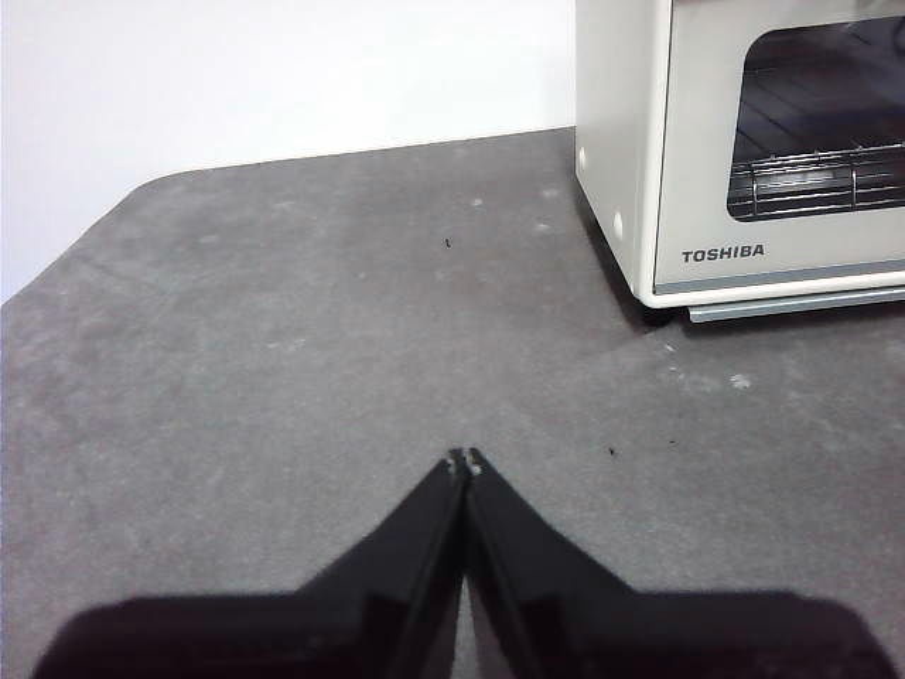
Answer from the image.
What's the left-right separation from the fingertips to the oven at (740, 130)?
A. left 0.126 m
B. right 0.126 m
B.
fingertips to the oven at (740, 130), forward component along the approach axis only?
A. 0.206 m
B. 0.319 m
A.
